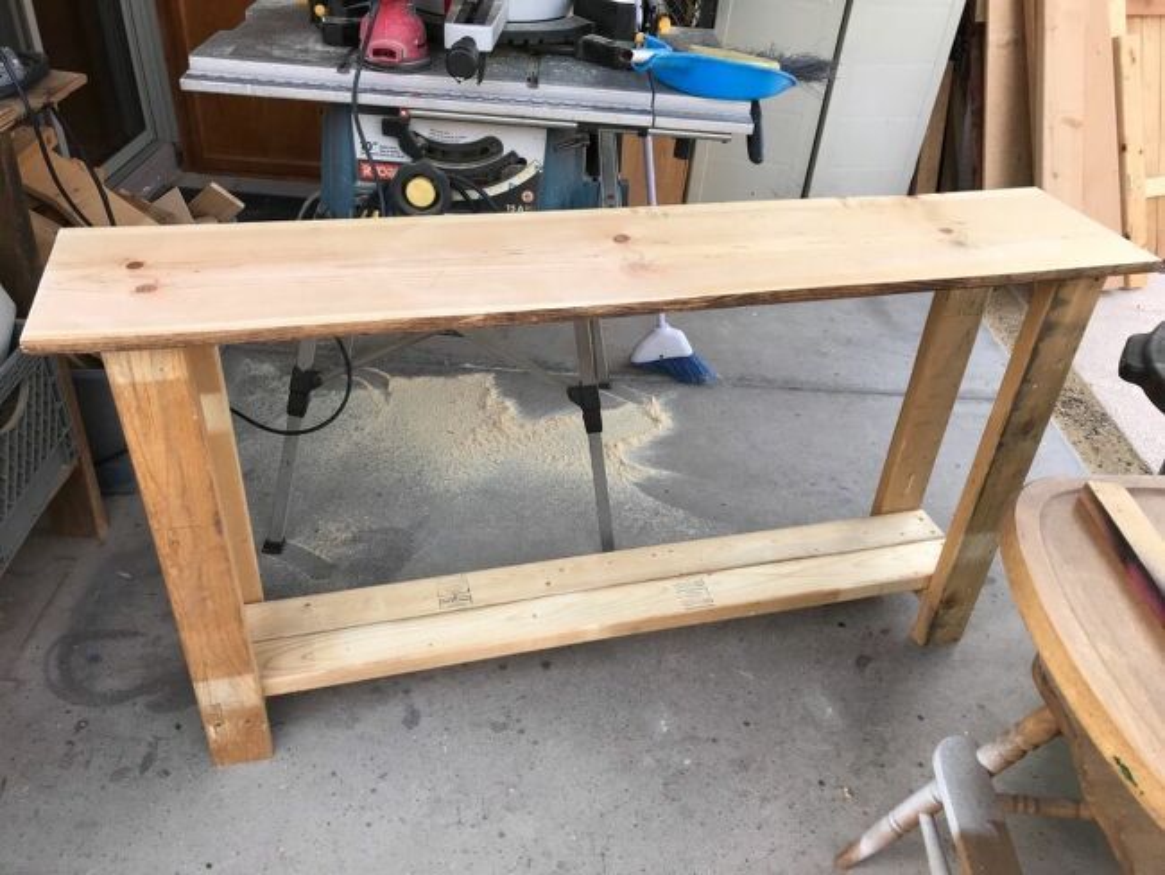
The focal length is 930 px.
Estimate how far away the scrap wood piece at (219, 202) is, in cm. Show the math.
Edges: (188, 206), (244, 206)
Actual span ≈ 15.3 cm
Span in pixels = 244 - 188 = 56 px
Distance = focal length * actual span / span in pixels = 930 * 15.3 / 56 = 254.1 cm
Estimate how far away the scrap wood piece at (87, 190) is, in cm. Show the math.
Edges: (25, 147), (156, 225)
Actual span ≈ 33.0 cm
Span in pixels = sqrt((156 - 25)^2 + (225 - 147)^2) = 152 px
Distance = focal length * actual span / span in pixels = 930 * 33.0 / 152 = 201.9 cm
